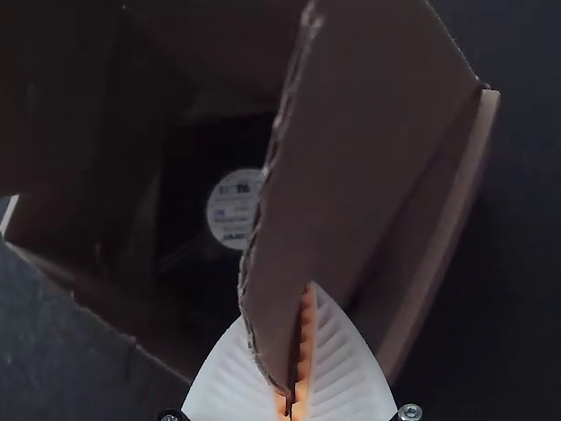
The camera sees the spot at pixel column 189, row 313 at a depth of 24.6 cm.
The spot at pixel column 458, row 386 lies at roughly 20.8 cm from the camera.
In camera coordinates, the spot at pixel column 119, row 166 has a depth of 25.1 cm.
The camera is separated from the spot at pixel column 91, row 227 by 25.5 cm.
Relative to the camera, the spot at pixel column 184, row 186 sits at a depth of 26.8 cm.
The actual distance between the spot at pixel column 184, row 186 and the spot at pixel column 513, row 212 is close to 17.5 cm.
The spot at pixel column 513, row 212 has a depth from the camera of 22.7 cm.
